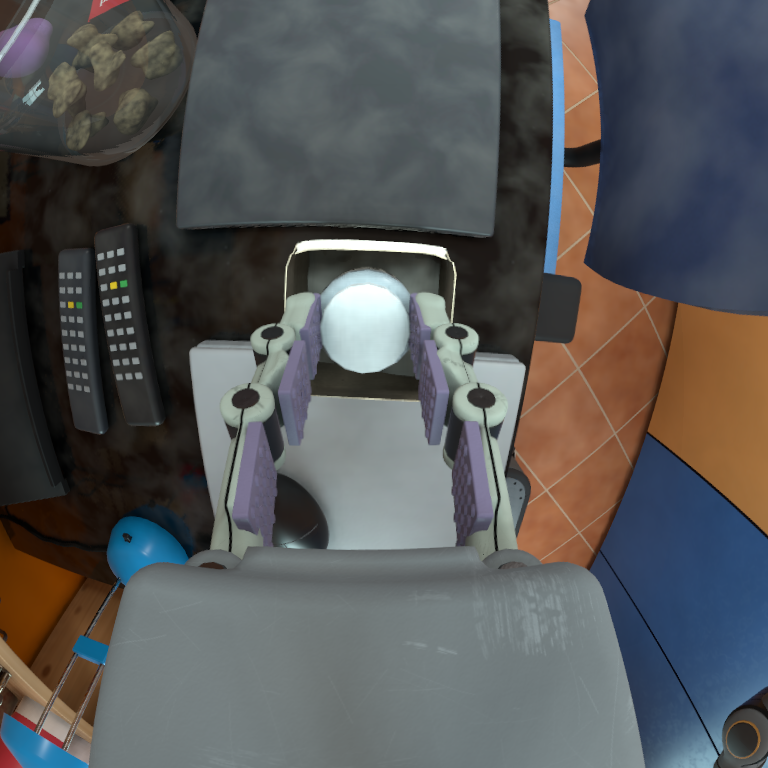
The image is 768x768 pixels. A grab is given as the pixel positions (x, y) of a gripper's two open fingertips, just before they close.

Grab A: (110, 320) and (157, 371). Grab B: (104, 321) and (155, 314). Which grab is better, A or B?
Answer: B

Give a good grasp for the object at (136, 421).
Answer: [[106, 349], [163, 341]]

